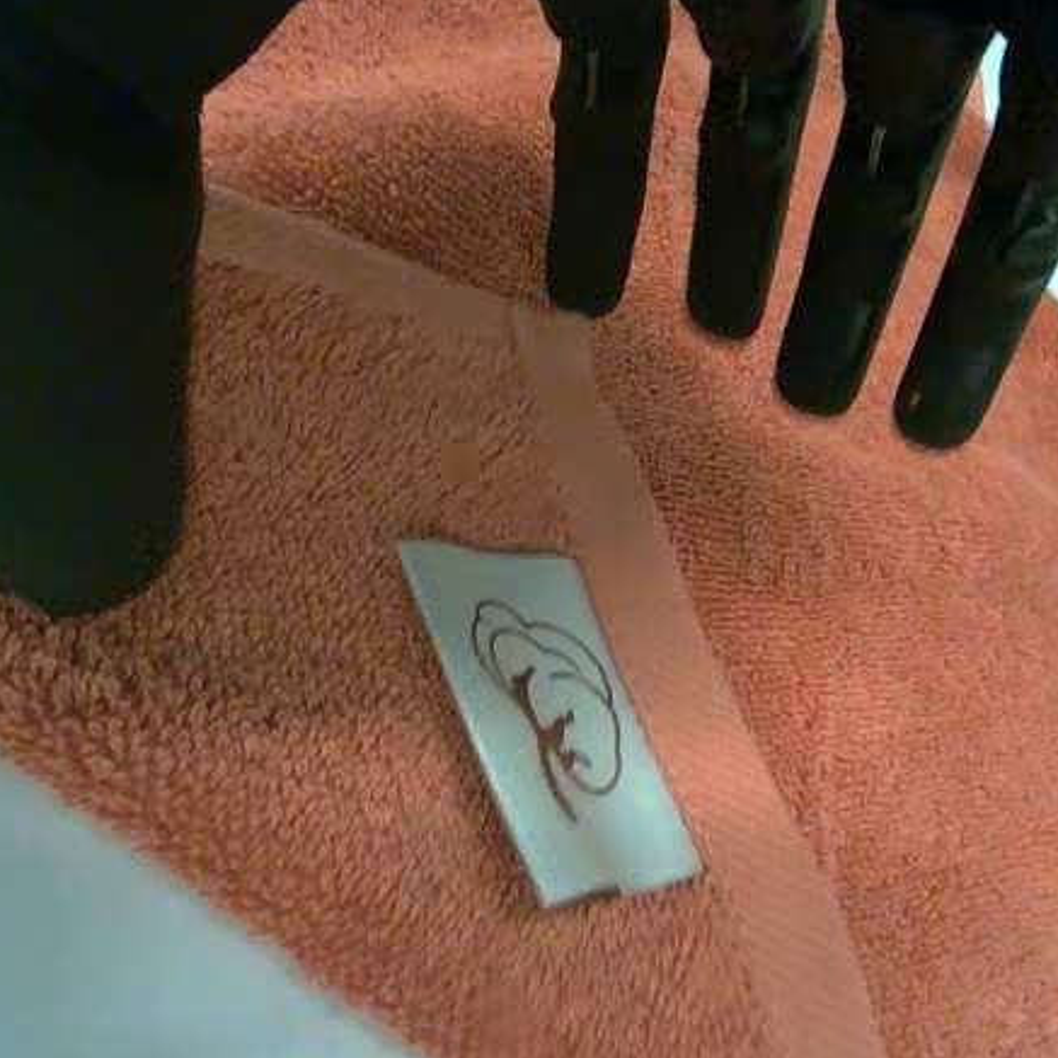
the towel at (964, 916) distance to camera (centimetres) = 20
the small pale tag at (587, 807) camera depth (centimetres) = 15
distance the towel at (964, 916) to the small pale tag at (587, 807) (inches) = 4
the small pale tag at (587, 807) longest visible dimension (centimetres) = 6
